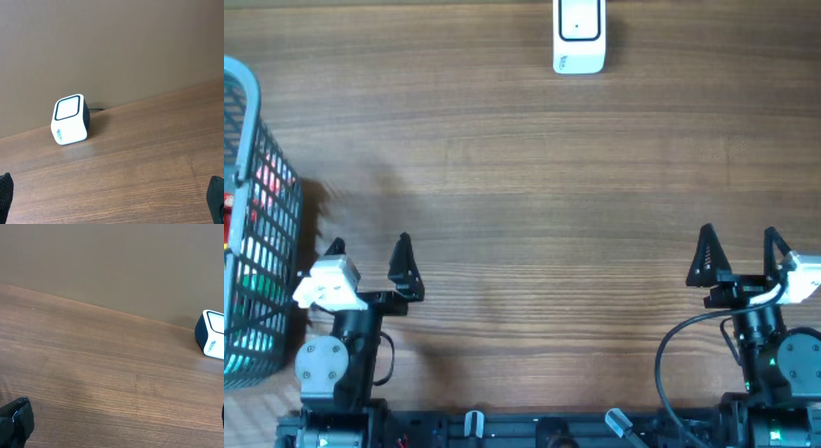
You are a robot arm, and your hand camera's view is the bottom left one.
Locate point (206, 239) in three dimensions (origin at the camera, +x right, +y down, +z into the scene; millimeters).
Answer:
(250, -253, 508)

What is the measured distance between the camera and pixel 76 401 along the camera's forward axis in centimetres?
30.8

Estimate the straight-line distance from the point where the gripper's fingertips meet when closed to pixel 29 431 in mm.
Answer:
48

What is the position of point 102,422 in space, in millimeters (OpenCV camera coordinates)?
(-13, 122, 287)

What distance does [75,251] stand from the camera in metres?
0.549

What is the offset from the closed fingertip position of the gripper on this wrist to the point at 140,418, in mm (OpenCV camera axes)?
(36, 92, 210)

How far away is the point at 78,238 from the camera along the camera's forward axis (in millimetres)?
530

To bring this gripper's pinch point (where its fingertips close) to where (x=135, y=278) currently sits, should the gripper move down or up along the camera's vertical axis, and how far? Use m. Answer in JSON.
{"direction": "up", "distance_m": 0.199}

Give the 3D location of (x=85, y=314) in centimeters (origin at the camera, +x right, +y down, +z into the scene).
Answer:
(-6.9, -5.8, 55.4)

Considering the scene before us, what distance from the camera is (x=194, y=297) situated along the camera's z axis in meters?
0.592

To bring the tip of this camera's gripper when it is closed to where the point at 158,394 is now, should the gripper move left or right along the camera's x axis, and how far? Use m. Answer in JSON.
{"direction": "right", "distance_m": 0.077}

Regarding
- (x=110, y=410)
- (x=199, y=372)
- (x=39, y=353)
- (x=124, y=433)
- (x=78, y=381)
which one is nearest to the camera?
(x=124, y=433)

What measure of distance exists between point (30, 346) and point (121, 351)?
0.599 feet

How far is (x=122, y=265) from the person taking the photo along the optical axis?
55.8 centimetres

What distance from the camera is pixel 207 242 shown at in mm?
510

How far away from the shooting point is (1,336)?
399mm

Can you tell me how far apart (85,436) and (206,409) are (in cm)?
22.1

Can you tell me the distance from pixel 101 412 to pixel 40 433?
0.086m

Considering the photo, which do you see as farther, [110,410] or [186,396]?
[186,396]

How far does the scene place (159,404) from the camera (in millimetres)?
338

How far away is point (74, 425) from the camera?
10.81 inches

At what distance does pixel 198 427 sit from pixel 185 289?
40.1cm

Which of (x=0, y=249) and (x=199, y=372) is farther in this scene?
(x=0, y=249)

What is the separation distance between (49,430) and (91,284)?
427 mm

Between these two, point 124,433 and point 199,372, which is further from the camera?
point 199,372

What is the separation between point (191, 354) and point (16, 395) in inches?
15.54

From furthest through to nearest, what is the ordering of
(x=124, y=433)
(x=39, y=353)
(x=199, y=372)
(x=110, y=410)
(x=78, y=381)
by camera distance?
1. (x=199, y=372)
2. (x=39, y=353)
3. (x=78, y=381)
4. (x=110, y=410)
5. (x=124, y=433)
